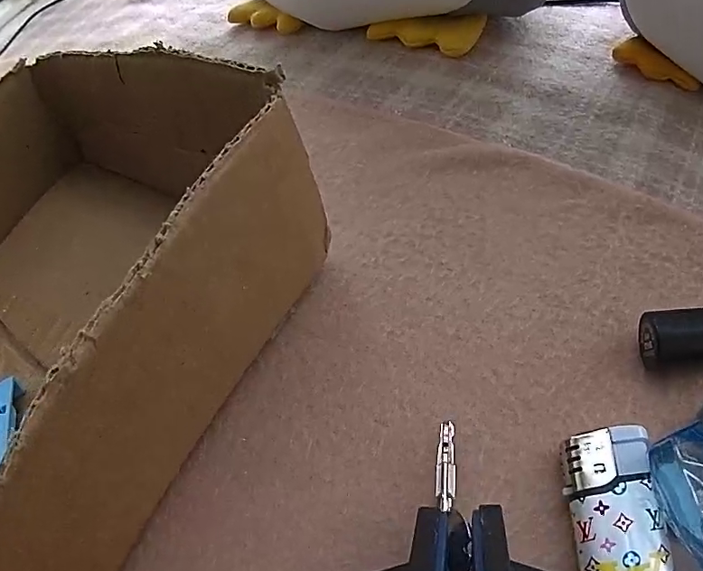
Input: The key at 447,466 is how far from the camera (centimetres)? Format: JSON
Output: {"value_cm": 13.2}
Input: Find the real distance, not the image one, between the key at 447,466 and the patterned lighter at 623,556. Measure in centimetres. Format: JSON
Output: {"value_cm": 4.9}
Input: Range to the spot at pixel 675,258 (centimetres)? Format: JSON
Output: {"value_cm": 15.6}
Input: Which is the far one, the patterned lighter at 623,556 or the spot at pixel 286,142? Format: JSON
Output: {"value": "spot at pixel 286,142"}
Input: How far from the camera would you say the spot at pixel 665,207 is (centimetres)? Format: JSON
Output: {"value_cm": 16.6}
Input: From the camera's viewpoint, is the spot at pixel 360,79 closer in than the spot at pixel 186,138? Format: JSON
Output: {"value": false}
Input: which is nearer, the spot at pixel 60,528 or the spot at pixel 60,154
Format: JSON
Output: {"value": "spot at pixel 60,528"}
